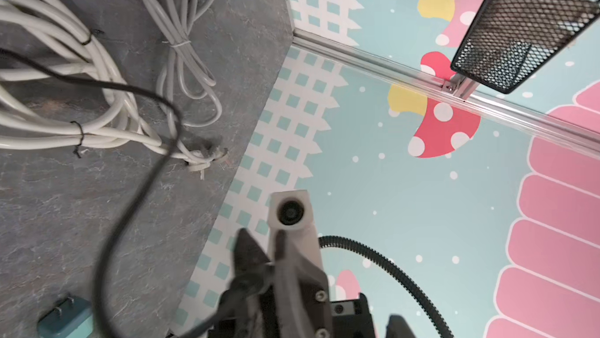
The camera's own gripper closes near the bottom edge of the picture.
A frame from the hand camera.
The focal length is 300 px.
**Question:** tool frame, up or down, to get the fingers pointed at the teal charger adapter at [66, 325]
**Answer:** Down.

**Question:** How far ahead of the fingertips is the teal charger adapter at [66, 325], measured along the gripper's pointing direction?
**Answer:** About 5.7 in.

